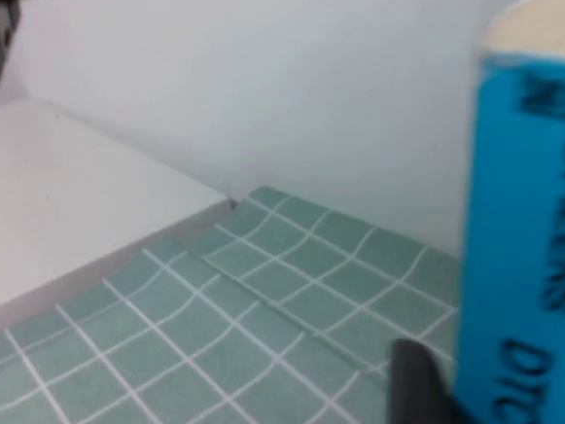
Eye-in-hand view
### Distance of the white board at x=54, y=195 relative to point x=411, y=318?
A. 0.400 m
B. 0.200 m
A. 0.400 m

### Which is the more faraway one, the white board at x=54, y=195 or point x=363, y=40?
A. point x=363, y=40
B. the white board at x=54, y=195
B. the white board at x=54, y=195

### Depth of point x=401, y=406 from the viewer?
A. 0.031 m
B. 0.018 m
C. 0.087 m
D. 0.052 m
C. 0.087 m

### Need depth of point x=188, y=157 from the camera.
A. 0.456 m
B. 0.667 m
B. 0.667 m

